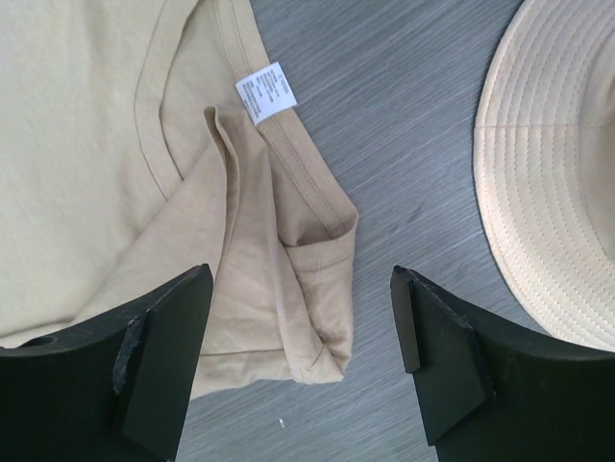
Which side of the cream brimmed hat do I nudge, right or left, so it ends up closer to the middle of the image?
Answer:
right
Would the centre of the photo get closer to the cream brimmed hat if the cream brimmed hat were nudged slightly rightward?
Answer:
no
